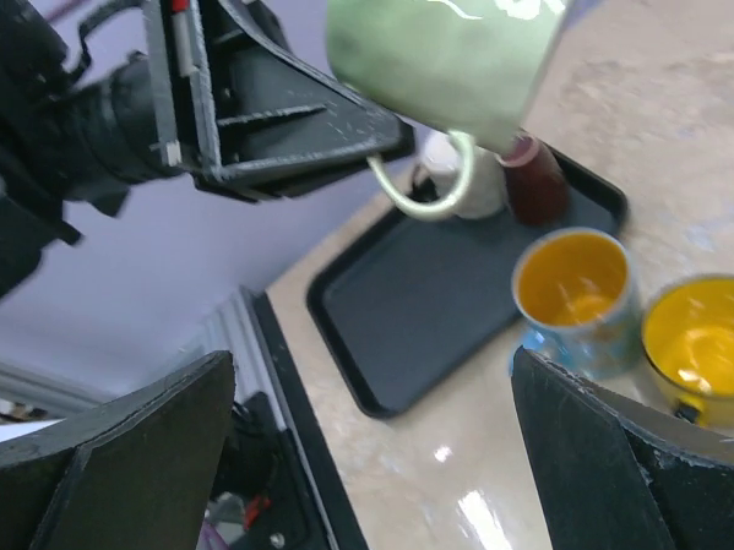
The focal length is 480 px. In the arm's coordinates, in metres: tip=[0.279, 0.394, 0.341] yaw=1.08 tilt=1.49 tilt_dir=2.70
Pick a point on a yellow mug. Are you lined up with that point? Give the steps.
Yellow mug: at (700, 330)
Where the gripper would land if lowered vertically: (579, 522)
Gap right in the image ≈ 0.127 m
Gap up in the image ≈ 0.126 m
Image right, in the arm's axes = (cos(yaw), sin(yaw)) = (cos(1.08), sin(1.08)) = (0.471, 0.882)
Image up, in the arm's axes = (-sin(yaw), cos(yaw)) = (-0.882, 0.471)
Move = gap right × image right + gap up × image up = 0.127 × (0.471, 0.882) + 0.126 × (-0.882, 0.471) = (-0.051, 0.171) m
Target = tip + move = (0.279, 0.394) + (-0.051, 0.171) = (0.228, 0.565) m
Distance to move = √((-0.051)² + 0.171²) = 0.178 m
Lined up (within 0.02 m)? 0.178 ≥ 0.02, so no
